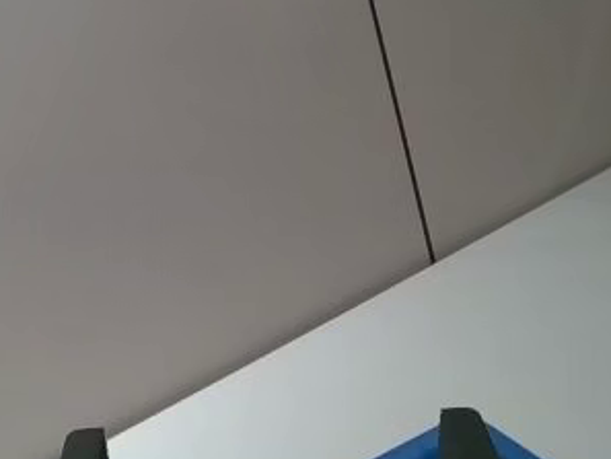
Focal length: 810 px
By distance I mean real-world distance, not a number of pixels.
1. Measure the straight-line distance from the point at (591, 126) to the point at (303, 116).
29.2cm
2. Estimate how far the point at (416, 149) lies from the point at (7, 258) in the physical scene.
31.9cm
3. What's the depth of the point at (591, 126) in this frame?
72.7cm
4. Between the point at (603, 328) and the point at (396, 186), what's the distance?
18.2cm
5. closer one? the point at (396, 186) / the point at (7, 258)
the point at (7, 258)
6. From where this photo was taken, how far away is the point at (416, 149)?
63.7cm
